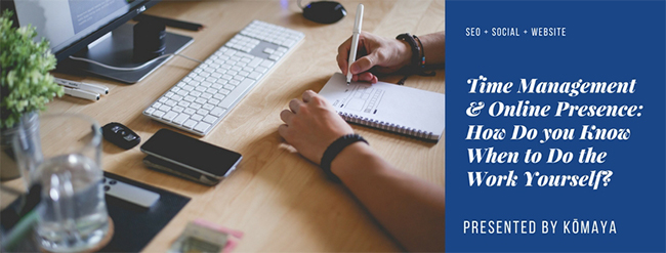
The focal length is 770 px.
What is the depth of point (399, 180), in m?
1.168
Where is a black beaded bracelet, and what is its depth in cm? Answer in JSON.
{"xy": [415, 56], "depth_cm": 152.4}
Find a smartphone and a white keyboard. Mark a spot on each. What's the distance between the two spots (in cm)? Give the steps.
Smartphone: at (191, 155), depth ≈ 120.9 cm
White keyboard: at (223, 78), depth ≈ 141.8 cm
Gap across the image ≈ 13.6 cm
Depth gap = 141.8 - 120.9 = 20.9 cm
Distance = √(gap across the image² + depth gap²) = √(13.6² + 20.9²) = 24.9 cm
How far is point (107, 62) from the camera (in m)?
1.455
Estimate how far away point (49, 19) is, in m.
1.305
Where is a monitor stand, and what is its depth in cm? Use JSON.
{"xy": [121, 55], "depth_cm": 148.5}
